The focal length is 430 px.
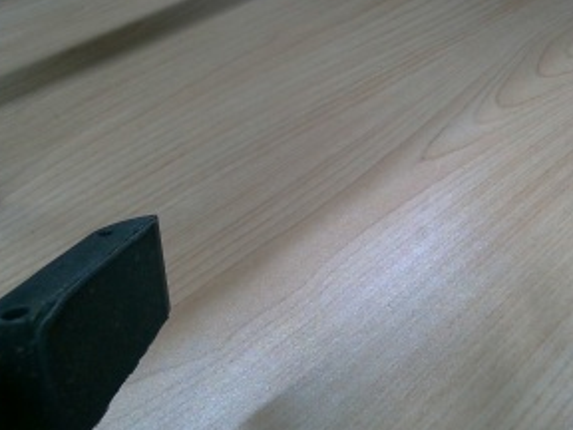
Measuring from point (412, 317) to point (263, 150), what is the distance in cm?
9.5

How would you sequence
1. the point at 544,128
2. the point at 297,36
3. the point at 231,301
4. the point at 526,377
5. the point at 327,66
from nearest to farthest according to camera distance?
the point at 526,377 < the point at 231,301 < the point at 544,128 < the point at 327,66 < the point at 297,36

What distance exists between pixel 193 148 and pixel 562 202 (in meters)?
0.146

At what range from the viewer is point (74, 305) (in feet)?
0.219

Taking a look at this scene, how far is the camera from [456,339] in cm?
11.5

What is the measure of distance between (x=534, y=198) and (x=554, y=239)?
0.018 m

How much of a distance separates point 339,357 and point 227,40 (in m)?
0.199

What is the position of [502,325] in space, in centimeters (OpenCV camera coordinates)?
(6.0, 3.1, 11.5)

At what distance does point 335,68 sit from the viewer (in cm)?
21.3

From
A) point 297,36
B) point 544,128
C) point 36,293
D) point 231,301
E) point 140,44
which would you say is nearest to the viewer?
point 36,293

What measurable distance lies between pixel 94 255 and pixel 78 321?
1.3 centimetres

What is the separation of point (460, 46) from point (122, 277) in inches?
7.74

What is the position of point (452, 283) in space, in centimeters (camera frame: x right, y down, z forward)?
(5.0, 2.1, 12.6)

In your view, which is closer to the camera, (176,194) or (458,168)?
(458,168)

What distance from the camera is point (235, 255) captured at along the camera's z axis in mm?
150

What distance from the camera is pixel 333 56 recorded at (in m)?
0.221

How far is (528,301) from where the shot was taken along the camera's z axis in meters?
0.117

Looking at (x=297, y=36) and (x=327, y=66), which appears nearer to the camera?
(x=327, y=66)

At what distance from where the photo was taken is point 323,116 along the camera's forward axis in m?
0.190

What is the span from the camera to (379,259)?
13.7 cm

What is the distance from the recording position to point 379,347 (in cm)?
11.9

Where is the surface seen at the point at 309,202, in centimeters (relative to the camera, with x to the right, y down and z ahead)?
(0.9, -0.5, 15.9)

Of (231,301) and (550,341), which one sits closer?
(550,341)
